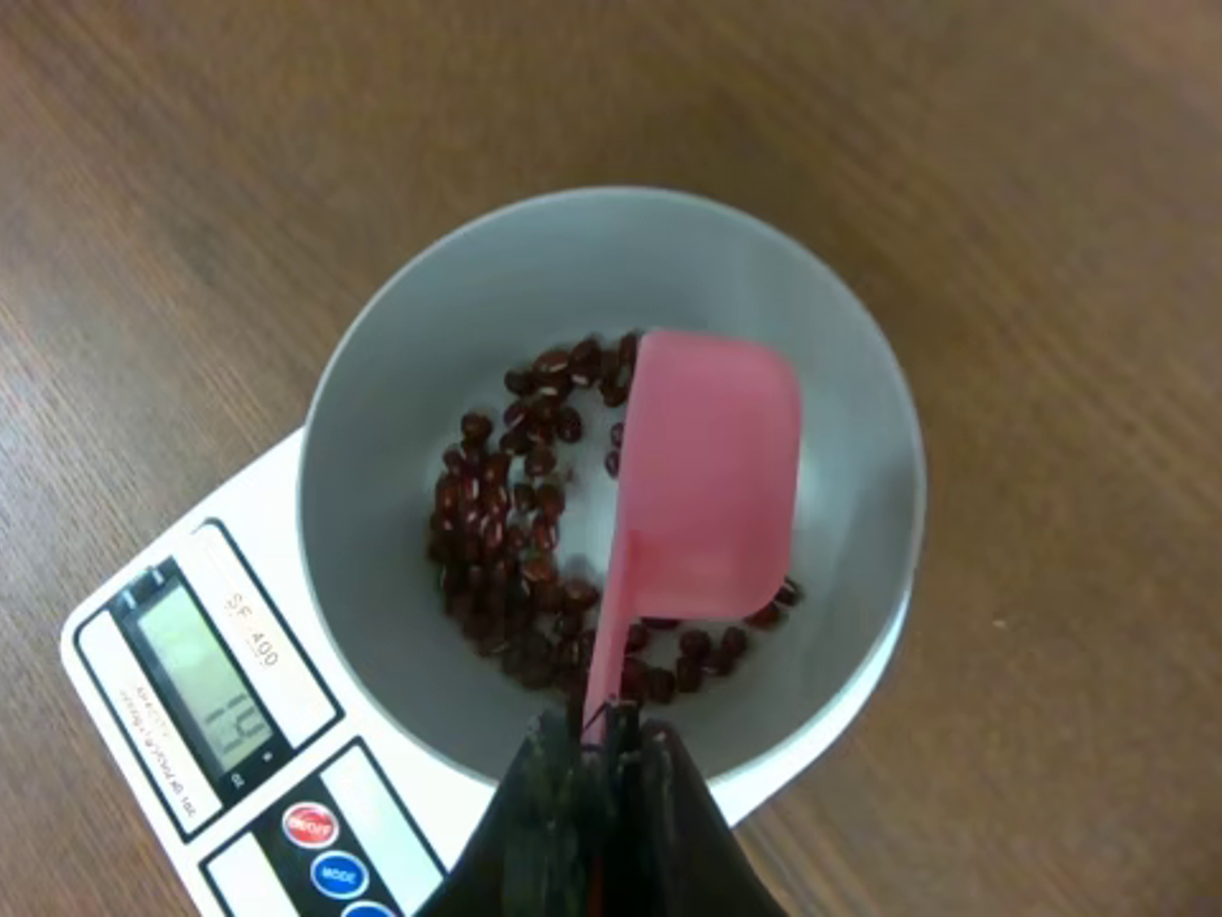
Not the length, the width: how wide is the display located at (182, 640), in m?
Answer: Approx. 0.017 m.
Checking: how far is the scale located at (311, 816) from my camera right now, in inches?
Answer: Approx. 8.3 in.
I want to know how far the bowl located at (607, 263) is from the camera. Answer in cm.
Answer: Approx. 18.7 cm.
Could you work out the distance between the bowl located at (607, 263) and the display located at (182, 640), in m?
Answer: Approx. 0.154 m.
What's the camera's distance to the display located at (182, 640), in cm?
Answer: Approx. 22.4 cm.
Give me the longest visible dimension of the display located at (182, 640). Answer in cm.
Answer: Approx. 5.0 cm.
